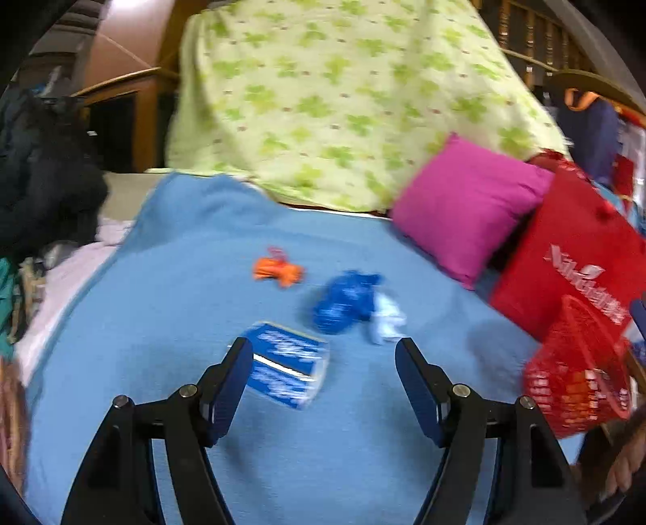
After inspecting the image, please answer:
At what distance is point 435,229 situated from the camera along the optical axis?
0.521 m

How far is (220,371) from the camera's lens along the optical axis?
8.3cm

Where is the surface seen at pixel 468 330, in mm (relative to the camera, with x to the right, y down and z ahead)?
(244, 93, 349)

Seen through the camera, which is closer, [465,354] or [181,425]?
[181,425]

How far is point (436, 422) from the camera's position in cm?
6.4

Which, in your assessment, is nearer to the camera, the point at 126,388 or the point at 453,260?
the point at 126,388

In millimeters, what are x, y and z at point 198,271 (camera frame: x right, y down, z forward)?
(-196, -4, 361)

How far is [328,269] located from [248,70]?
81.5 centimetres

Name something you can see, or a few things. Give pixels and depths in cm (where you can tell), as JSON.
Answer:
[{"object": "blue blanket", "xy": [161, 322], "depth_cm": 26.0}, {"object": "orange scrap", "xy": [278, 272], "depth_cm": 35.6}, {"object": "crumpled blue wrapper", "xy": [342, 307], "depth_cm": 28.3}, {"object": "blue-and-white packet", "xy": [289, 370], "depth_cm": 21.5}, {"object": "red basket", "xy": [577, 376]}]

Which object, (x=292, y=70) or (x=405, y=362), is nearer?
(x=405, y=362)

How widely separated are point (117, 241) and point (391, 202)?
85.9cm

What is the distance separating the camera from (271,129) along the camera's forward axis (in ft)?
2.442

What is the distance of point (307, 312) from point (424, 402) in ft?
0.852

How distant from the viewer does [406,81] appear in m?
0.669

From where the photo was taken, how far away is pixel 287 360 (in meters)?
0.223

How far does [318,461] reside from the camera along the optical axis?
6.62 inches

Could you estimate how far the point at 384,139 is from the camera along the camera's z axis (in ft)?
2.695

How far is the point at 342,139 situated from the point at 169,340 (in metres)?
0.854
